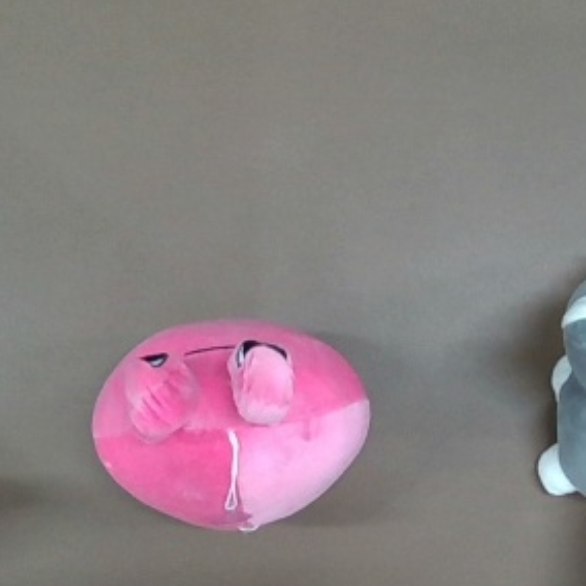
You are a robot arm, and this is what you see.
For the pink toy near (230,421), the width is 19 centimetres.
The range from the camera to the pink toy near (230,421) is 49 centimetres.
